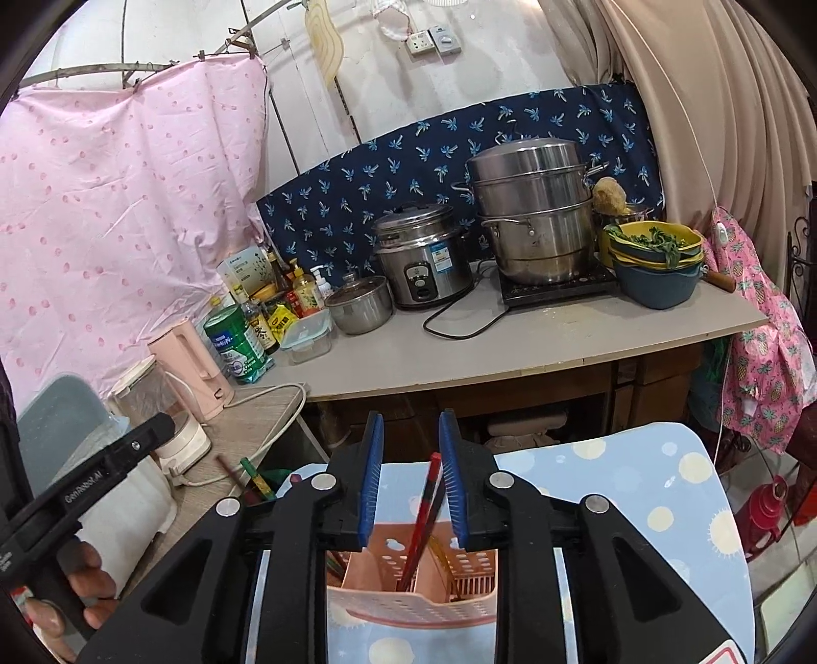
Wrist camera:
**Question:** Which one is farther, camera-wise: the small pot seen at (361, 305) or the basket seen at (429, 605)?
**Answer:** the small pot

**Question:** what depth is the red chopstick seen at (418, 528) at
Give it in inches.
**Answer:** 8 in

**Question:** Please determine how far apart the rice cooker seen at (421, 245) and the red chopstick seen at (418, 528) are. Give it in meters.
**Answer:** 0.69 m

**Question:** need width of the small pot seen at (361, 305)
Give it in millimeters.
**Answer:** 174 mm

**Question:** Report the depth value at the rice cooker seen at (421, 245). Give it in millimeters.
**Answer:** 776 mm

